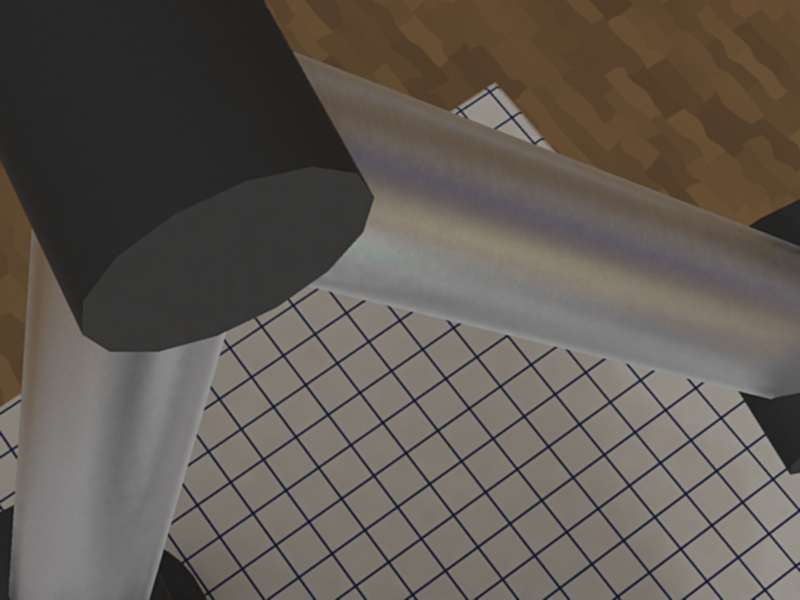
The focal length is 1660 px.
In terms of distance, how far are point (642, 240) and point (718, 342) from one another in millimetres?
52

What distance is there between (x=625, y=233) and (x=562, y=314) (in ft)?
0.085

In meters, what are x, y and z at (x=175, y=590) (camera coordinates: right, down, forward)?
(-0.088, 0.114, 0.651)

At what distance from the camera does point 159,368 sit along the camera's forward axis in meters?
0.378

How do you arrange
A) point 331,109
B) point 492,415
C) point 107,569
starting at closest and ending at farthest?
point 331,109 < point 107,569 < point 492,415

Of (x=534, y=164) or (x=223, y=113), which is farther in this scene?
(x=534, y=164)

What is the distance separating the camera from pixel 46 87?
309mm

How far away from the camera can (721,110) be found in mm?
1526

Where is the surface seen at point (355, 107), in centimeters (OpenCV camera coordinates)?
(-0.9, -4.0, 34.6)

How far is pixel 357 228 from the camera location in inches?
13.24

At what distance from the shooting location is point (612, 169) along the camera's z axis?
1.504m

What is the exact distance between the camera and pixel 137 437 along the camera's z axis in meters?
0.410

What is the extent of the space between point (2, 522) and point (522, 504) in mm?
227

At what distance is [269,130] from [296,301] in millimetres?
433

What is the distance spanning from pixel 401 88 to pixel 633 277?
1.139 meters

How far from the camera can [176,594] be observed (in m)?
0.650

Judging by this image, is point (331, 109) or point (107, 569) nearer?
point (331, 109)

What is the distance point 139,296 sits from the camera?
0.315 m

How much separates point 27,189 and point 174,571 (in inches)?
14.22

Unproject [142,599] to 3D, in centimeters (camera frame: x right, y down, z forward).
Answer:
(-8.5, 9.9, 54.7)

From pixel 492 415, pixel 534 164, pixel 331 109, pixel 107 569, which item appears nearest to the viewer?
pixel 331 109

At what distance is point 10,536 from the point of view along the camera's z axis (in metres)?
0.570
